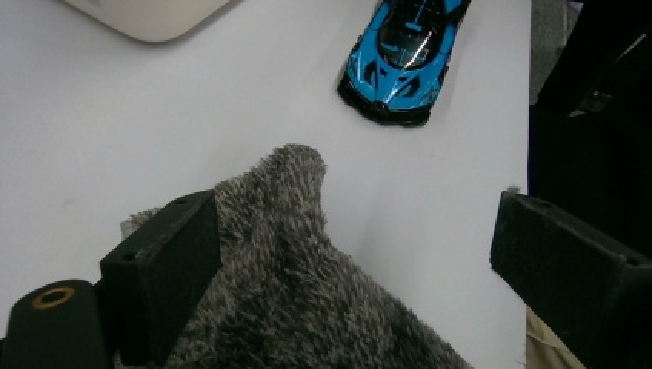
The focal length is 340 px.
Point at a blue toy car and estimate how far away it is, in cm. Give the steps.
Position in the image: (397, 65)
Edges: (358, 37), (446, 69)
Size in the image = √((446 - 358)² + (69 - 37)²) = 94 px
Actual size ≈ 6.6 cm
Depth = focal length · actual size / size in the image = 340 · 6.6 / 94 = 23.9 cm
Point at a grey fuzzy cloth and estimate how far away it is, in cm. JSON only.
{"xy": [296, 311], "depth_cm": 10.4}
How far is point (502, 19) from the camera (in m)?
0.302
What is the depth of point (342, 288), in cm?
10.4
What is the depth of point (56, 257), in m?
0.171
